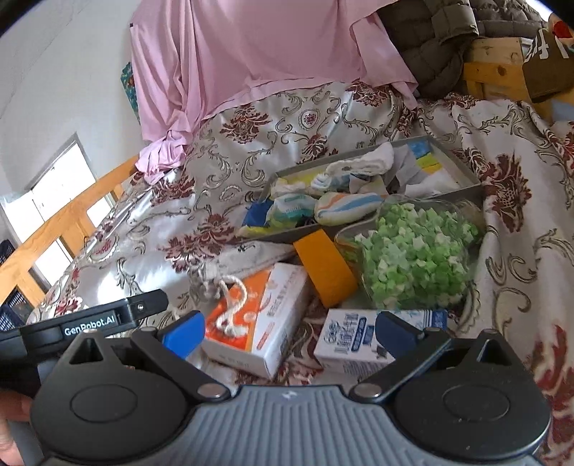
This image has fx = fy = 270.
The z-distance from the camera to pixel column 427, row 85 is 0.587 metres.
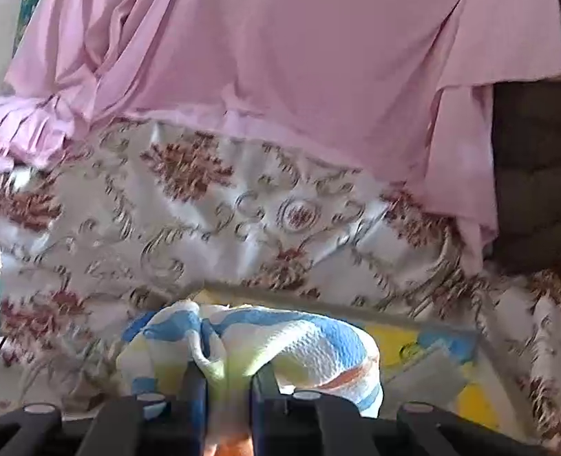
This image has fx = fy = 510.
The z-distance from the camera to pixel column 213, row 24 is 1.102 metres.
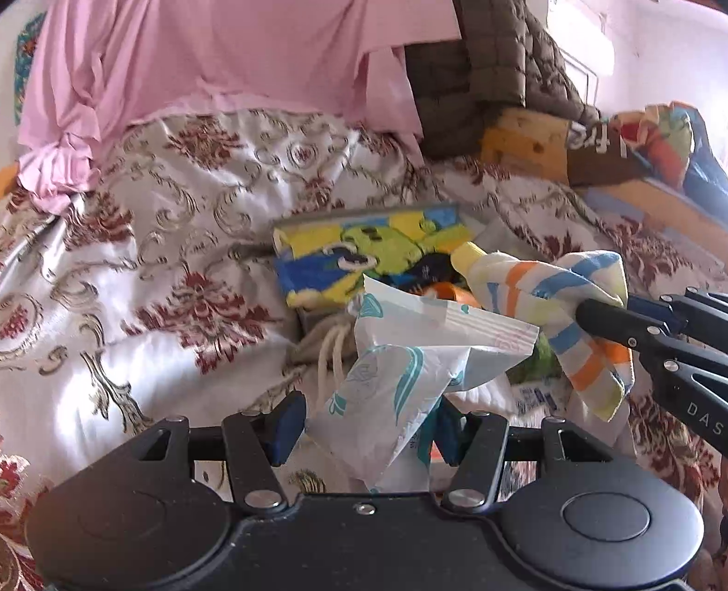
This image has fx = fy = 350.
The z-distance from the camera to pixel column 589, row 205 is 0.586 metres.
